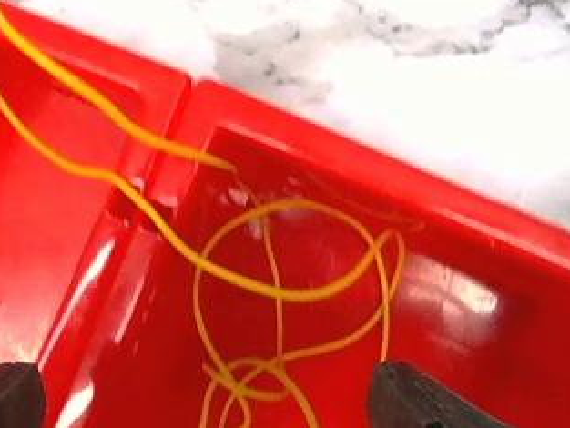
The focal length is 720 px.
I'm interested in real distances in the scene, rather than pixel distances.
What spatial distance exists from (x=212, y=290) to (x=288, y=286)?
0.03 meters

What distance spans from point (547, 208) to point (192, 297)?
11.7 centimetres

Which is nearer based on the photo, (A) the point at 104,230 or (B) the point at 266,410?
(A) the point at 104,230

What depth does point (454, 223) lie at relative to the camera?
0.16 meters

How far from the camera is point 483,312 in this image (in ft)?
0.76

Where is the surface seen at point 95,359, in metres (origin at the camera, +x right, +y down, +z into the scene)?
(-0.046, 0.035, 0.167)

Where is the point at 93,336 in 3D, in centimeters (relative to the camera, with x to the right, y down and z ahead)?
(-4.6, 2.9, 16.7)

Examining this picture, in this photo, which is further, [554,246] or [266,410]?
[266,410]

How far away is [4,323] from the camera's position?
25.1 cm

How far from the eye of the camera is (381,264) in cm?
23.4

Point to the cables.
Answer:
(285, 376)

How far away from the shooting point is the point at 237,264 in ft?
0.79

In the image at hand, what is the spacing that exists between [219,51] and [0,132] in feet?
0.28

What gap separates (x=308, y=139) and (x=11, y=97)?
0.440 ft

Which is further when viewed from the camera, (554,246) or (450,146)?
(450,146)

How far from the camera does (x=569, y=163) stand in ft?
0.78

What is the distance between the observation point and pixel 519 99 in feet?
0.79

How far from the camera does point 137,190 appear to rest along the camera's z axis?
0.553 ft
